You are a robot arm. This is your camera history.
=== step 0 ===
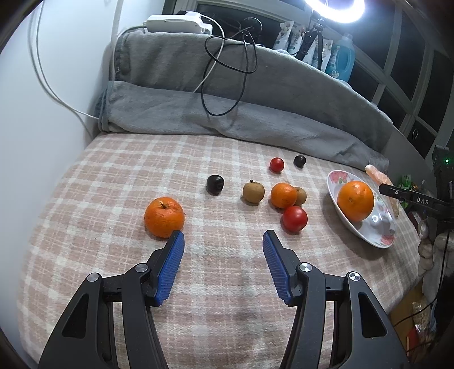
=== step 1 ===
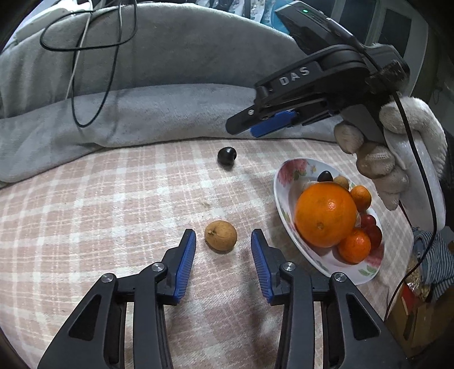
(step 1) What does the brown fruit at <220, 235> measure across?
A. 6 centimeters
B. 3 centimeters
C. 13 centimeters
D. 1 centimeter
B
